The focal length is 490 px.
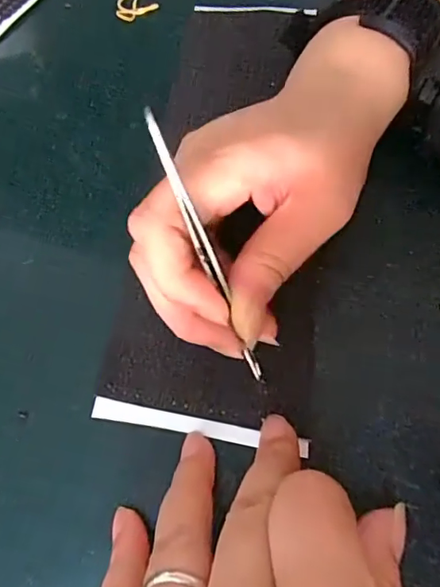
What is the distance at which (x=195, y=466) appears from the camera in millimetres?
187

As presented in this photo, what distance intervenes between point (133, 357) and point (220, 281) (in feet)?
0.205

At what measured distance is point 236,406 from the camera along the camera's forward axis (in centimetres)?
21.2

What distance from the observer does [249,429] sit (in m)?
0.207

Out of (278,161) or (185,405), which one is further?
(185,405)

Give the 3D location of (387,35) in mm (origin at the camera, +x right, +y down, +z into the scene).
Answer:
(77, -119, 216)

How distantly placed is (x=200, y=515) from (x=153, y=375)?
0.065m

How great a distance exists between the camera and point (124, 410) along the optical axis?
8.21 inches

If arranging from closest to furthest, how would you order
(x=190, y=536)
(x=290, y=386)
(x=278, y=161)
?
(x=190, y=536)
(x=278, y=161)
(x=290, y=386)

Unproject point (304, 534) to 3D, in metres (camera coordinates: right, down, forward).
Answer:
(0.019, 0.054, 0.130)

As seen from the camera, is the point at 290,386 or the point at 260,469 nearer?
the point at 260,469

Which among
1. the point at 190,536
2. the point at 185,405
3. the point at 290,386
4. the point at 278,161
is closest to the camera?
the point at 190,536

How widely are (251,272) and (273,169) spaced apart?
0.039 meters

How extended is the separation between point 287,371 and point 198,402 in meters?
0.089

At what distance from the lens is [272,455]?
0.181m

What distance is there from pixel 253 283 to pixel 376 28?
0.447 ft

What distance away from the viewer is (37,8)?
1.036 ft

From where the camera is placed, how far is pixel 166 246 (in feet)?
0.554

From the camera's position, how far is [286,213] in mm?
189

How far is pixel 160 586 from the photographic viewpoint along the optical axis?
14.0 centimetres

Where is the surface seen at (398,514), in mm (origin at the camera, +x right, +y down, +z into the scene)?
(54, 65, 174)

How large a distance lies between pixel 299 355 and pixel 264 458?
0.117m
